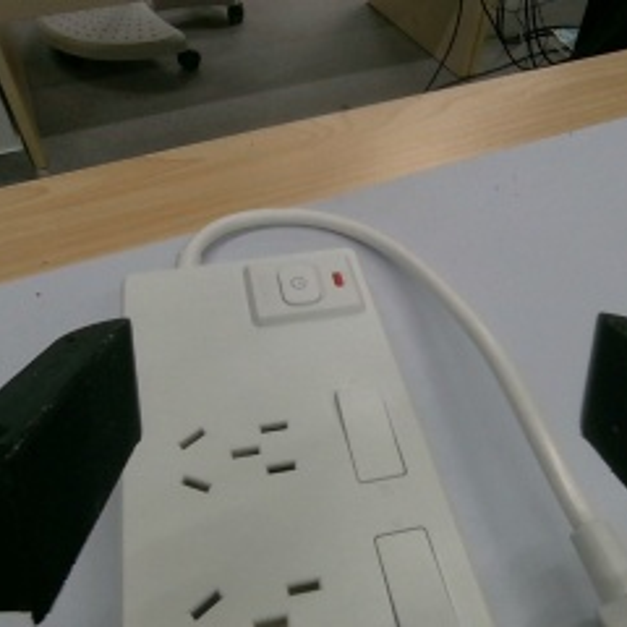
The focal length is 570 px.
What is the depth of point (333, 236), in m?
0.254
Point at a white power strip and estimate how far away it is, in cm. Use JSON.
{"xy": [291, 529], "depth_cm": 14.5}
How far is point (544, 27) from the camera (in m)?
1.694
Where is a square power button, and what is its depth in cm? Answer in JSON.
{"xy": [301, 288], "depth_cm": 19.6}
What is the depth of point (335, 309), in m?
0.192
